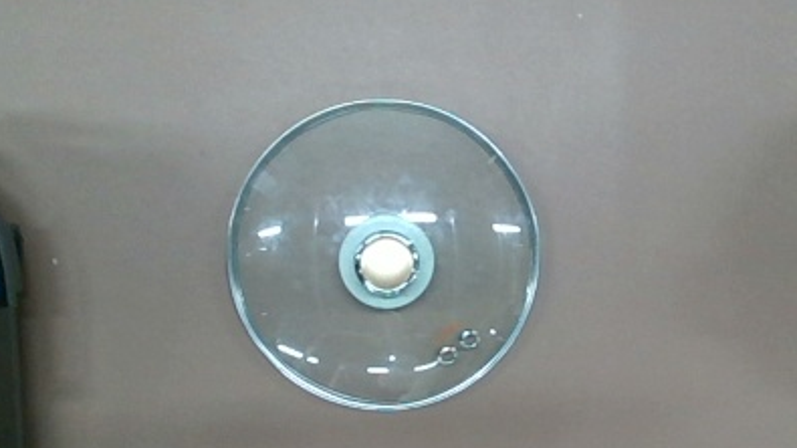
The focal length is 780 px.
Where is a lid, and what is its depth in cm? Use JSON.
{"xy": [386, 243], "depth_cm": 56.5}
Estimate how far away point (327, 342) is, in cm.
61.4
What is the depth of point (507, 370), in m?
0.627
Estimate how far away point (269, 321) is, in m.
0.609
